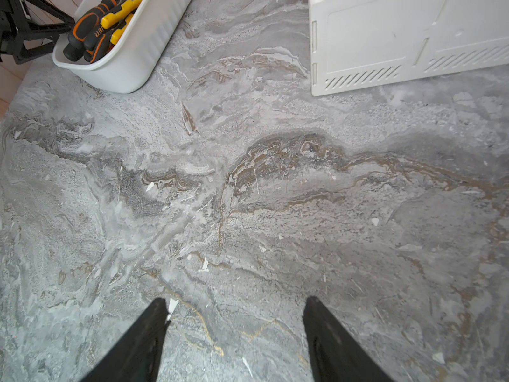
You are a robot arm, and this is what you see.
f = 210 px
Prompt: Is the white storage box @ (121, 72) left or right of the robot hand?
Response: Left.

Prompt: Along the line the hand is pointing, how far ahead of the fingertips does the white storage box @ (121, 72) lie? No need to be exact.
Response: About 284 mm.

Prompt: Measure how far the white storage box @ (121, 72) sits above or below the gripper's centerline in the wrist view. No need to be exact.
Response: Up 90 mm.

